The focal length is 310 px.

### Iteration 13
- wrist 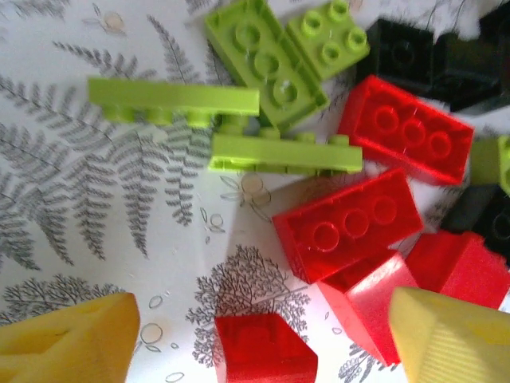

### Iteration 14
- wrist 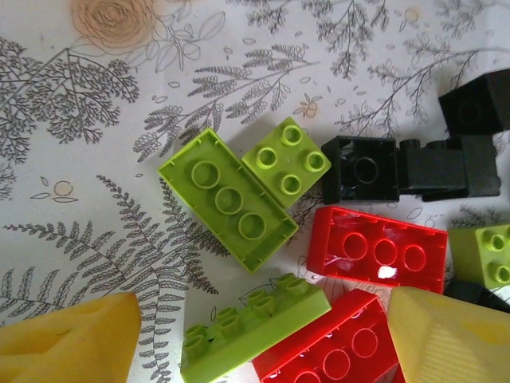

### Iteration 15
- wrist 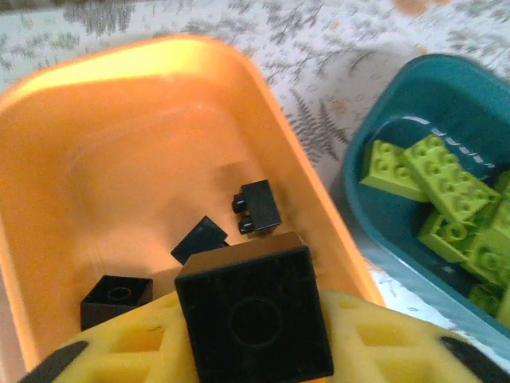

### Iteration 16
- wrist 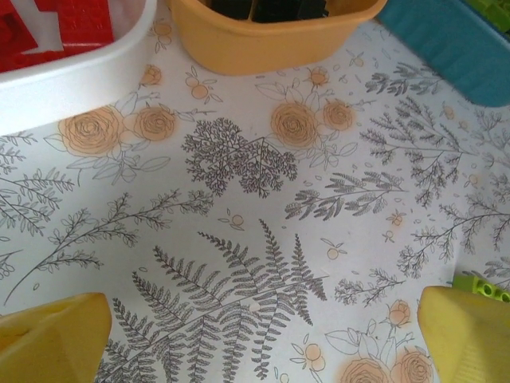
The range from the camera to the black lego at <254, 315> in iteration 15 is 7 cm.
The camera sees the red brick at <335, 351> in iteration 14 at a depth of 14 cm.
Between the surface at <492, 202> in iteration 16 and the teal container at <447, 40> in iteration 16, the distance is 15 cm.
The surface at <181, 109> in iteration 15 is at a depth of 24 cm.
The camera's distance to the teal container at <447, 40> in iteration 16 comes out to 27 cm.
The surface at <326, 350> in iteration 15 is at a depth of 7 cm.
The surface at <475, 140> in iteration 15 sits 26 cm from the camera.
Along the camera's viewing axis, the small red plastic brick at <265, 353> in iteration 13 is 11 cm out.
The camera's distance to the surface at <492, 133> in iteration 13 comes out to 19 cm.
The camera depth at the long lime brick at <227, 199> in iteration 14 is 14 cm.
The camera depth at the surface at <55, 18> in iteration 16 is 22 cm.
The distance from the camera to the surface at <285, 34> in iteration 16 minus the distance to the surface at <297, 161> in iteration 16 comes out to -4 cm.
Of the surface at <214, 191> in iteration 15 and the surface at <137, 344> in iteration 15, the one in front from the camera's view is the surface at <137, 344> in iteration 15.
